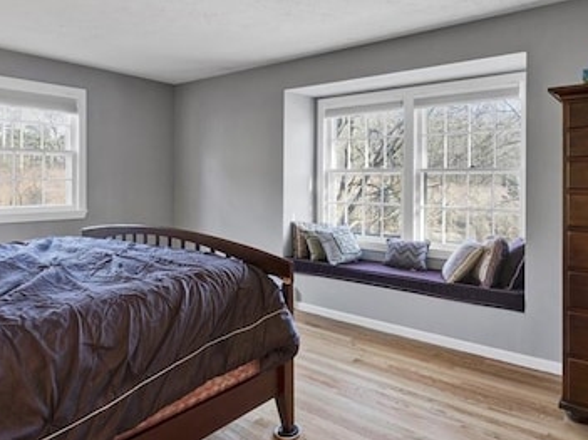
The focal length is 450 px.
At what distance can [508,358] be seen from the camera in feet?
10.1

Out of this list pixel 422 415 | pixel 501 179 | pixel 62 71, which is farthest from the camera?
pixel 62 71

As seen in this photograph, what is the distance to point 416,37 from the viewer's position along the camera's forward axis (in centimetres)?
338

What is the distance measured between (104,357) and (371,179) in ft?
10.4

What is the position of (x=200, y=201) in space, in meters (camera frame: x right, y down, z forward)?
(-1.04, -0.23, 5.29)

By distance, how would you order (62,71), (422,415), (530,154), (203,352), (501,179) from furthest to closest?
(62,71) → (501,179) → (530,154) → (422,415) → (203,352)

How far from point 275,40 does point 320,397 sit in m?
2.71

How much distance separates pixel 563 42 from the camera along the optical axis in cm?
268

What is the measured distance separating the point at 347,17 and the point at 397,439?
262 cm

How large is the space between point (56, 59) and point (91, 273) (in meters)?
3.12

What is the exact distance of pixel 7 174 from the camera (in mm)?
4305

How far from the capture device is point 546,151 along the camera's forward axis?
111 inches

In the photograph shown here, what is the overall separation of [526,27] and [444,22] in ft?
1.86

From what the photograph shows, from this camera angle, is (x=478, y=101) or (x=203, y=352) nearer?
(x=203, y=352)

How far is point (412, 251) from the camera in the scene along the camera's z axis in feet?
12.7

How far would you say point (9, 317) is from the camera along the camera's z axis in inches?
62.2

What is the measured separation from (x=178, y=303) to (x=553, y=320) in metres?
2.36

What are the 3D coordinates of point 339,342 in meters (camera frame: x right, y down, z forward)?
(0.36, 0.92, 3.55)

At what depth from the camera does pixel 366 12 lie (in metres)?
2.97

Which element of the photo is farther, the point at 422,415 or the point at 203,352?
the point at 422,415

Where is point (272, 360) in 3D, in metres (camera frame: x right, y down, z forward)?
(-0.09, 0.65, 2.22)

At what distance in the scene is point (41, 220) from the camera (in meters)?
4.50

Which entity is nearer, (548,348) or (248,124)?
(548,348)
